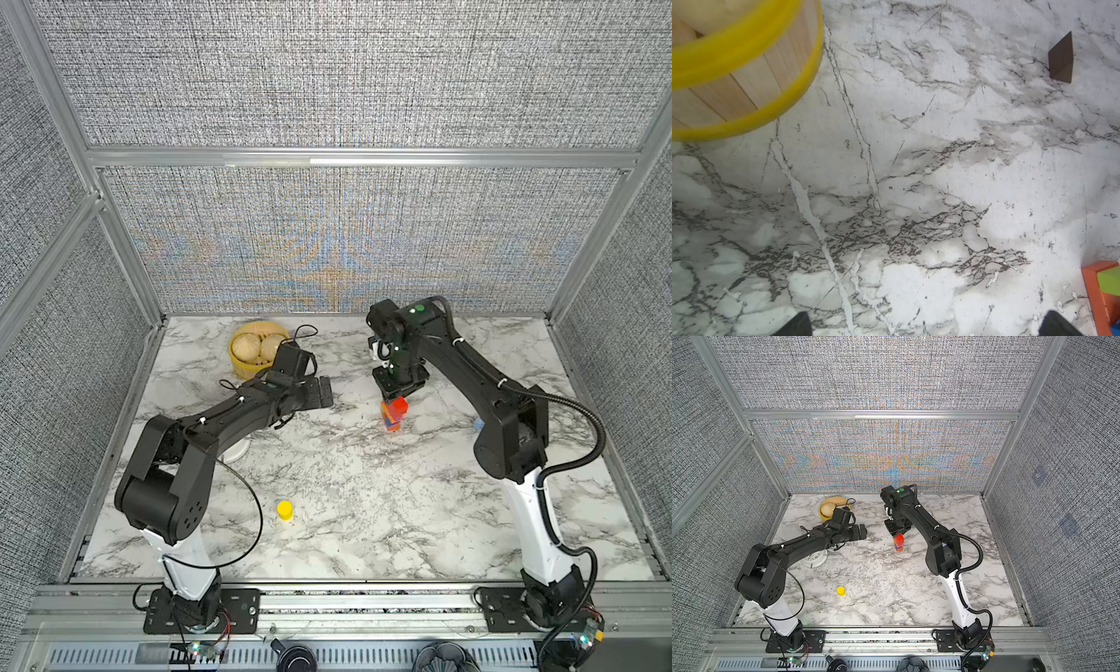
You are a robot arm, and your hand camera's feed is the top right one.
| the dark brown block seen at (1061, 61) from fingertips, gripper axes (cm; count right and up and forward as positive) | (14, 9, 19) |
